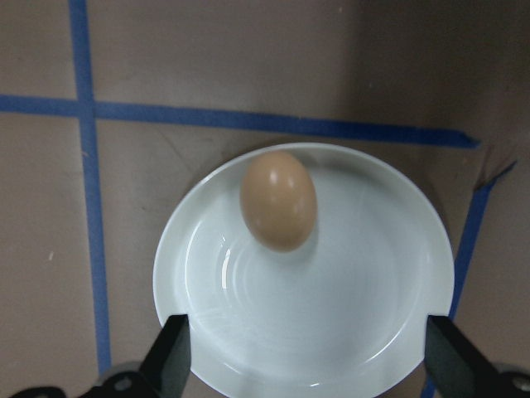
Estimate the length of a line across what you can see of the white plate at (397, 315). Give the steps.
Physical size ≈ 17.9 cm
Opposite edges: (153, 270), (453, 270)
Apparent size = 453 - 153 = 300 px
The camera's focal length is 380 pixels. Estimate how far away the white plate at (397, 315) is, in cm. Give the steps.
Distance = focal length · physical size / apparent size = 380 · 17.9 / 300 = 22.7 cm
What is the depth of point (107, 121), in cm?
22.1
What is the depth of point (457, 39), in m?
0.20
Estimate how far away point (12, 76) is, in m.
0.21
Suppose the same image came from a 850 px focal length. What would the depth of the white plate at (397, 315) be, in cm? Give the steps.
Distance = focal length · physical size / apparent size = 850 · 17.9 / 300 = 50.7 cm
